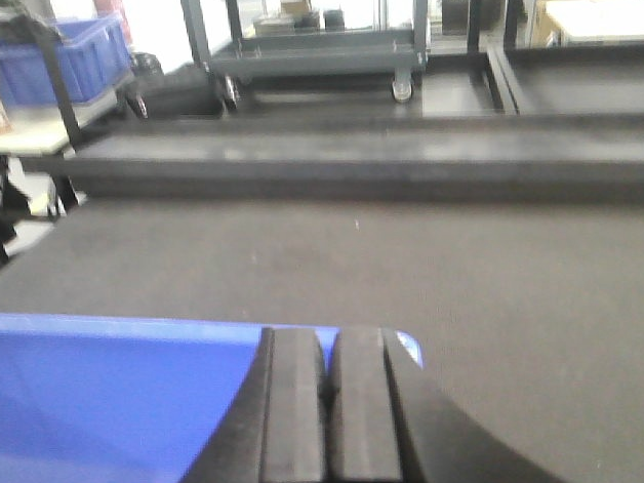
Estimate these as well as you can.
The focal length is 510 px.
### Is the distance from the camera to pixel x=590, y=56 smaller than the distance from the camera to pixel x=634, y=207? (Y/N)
N

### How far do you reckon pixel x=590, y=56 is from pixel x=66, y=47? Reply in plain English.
The estimated distance from pixel x=66, y=47 to pixel x=590, y=56 is 165.6 centimetres.

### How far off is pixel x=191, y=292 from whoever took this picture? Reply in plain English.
Pixel x=191, y=292 appears at a camera distance of 73.2 centimetres.

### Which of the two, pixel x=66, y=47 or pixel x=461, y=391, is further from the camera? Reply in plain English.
Of pixel x=66, y=47 and pixel x=461, y=391, the one sitting further away is pixel x=66, y=47.

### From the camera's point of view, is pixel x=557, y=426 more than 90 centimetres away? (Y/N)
N

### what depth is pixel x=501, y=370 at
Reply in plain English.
Relative to the camera, pixel x=501, y=370 sits at a depth of 56.7 centimetres.

